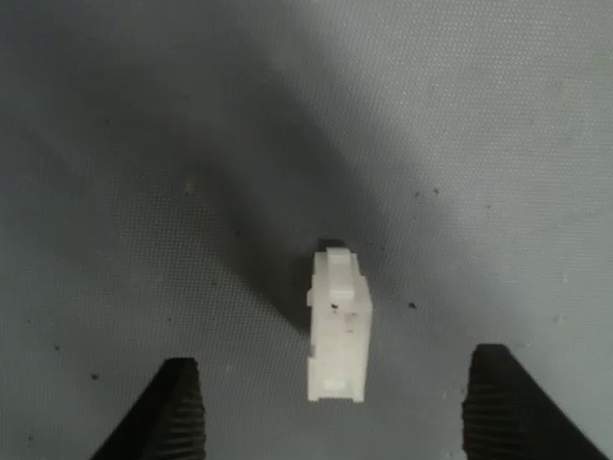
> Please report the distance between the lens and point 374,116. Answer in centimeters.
14 centimeters or so.
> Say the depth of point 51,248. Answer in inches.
About 6 inches.
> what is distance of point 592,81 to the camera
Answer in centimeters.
About 13 centimeters.
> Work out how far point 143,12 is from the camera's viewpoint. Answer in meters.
0.13 meters from the camera.
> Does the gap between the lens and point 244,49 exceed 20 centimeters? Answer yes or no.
No
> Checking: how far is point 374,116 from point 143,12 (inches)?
It comes to 2 inches.
